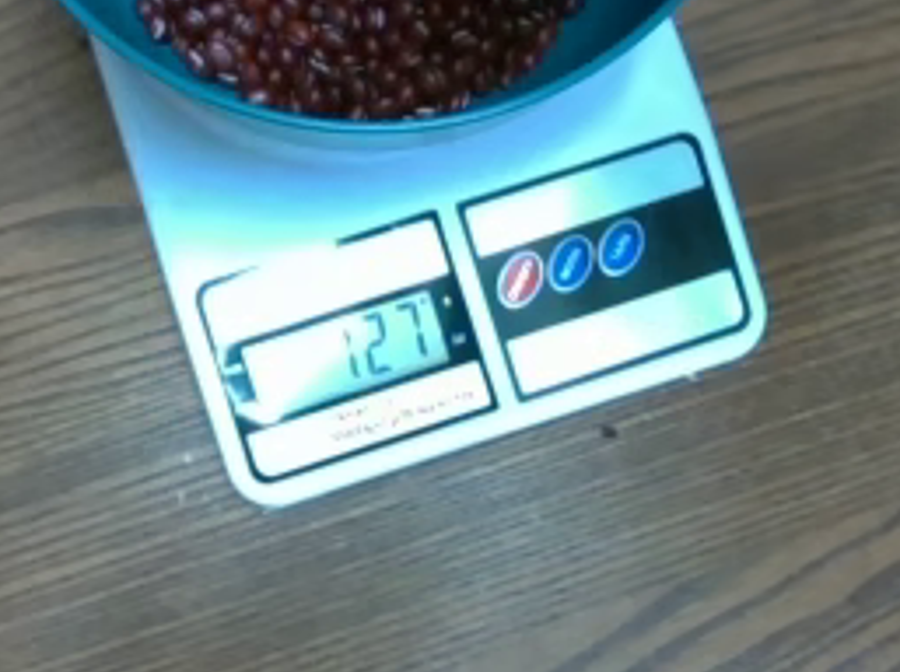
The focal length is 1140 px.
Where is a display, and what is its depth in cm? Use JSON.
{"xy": [355, 351], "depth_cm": 30.3}
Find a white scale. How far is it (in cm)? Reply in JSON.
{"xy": [442, 285], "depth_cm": 30.3}
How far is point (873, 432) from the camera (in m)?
0.321
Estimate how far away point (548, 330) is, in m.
0.305
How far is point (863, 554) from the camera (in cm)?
31.8
